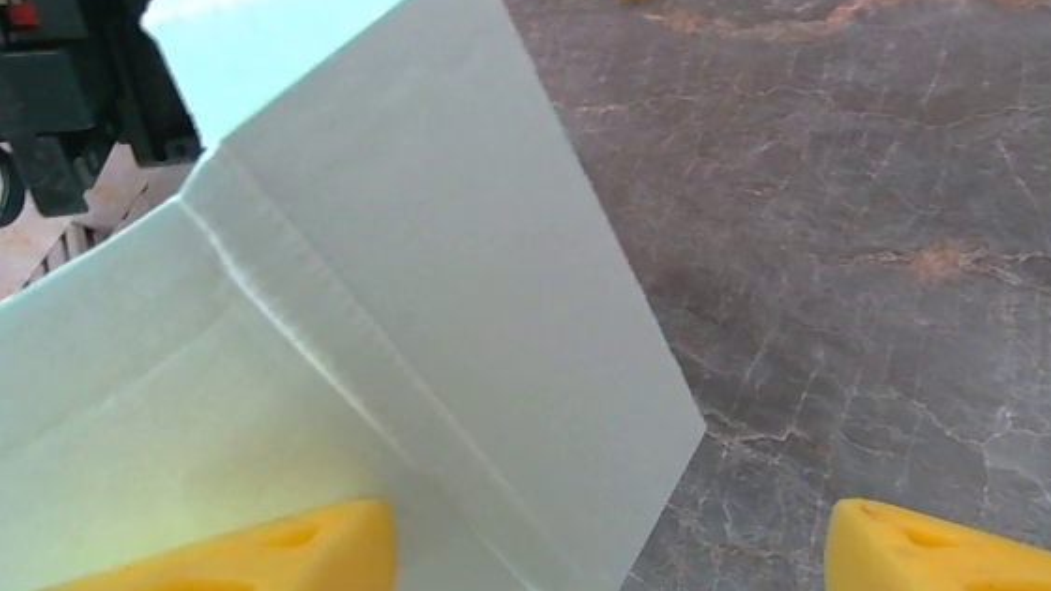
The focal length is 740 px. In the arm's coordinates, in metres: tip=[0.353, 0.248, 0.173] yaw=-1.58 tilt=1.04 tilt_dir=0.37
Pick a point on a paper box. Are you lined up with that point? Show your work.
Paper box: at (383, 301)
Going straight down, the gripper lands at: (896, 584)
Error right in the image ≈ -0.010 m
Error up in the image ≈ 0.023 m
Image right, in the arm's axes = (cos(yaw), sin(yaw)) = (cos(-1.58), sin(-1.58)) = (-0.009, -1.000)
Image up, in the arm's axes = (-sin(yaw), cos(yaw)) = (1.000, -0.009)
Move = error right * image right + error up * image up = -0.010 * (-0.009, -1.000) + 0.023 * (1.000, -0.009) = (0.023, 0.010) m
Goal = tip + move = (0.353, 0.248) + (0.023, 0.010) = (0.376, 0.258) m
Distance to move = sqrt(0.023^2 + 0.010^2) = 0.025 m
Lined up (within 0.02 m)? 0.025 >= 0.02, so no
